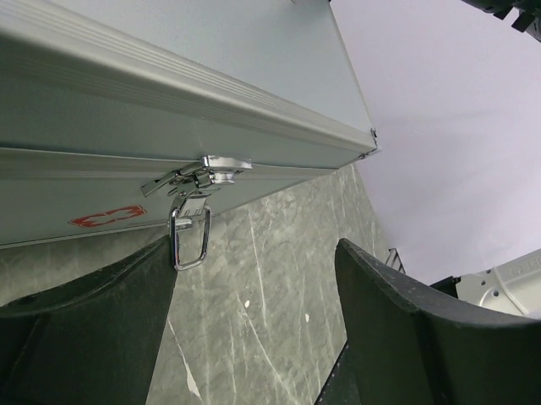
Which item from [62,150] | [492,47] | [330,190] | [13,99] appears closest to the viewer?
[13,99]

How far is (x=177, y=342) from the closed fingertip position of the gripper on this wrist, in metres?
0.131

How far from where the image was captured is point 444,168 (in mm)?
687

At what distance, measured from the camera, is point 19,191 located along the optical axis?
0.104m

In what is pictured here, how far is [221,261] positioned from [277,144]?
18.2cm

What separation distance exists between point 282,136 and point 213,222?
0.610ft

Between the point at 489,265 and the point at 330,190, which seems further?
the point at 489,265

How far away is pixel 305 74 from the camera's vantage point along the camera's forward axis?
14.8cm

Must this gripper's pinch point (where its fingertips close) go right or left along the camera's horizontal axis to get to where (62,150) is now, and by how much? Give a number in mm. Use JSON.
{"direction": "left", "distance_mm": 50}

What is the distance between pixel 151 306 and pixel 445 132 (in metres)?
0.710

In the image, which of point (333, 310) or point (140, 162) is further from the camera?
point (333, 310)

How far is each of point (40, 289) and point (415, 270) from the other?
2.495 feet

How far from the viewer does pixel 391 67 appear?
2.280 feet

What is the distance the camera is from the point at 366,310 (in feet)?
0.330

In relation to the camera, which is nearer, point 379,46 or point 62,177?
point 62,177

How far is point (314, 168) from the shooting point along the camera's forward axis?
0.646 feet

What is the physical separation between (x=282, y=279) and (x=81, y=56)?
327mm

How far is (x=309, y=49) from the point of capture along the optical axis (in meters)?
0.163

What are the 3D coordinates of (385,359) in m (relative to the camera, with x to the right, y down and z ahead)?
(0.030, 0.040, 0.084)

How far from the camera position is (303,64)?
149 mm

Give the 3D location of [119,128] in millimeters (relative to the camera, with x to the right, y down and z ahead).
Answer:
(-40, -20, 87)

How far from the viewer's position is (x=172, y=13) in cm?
8.7

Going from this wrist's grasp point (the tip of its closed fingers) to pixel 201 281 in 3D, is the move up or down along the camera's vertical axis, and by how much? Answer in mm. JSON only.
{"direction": "down", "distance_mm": 45}

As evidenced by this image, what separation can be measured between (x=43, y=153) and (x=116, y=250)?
0.145m

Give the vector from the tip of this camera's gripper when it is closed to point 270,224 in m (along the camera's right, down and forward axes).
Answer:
(0.007, 0.005, 0.229)

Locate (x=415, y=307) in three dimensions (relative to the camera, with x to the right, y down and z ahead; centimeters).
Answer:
(3.3, 2.3, 7.4)

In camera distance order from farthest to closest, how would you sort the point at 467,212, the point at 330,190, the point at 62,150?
the point at 467,212
the point at 330,190
the point at 62,150
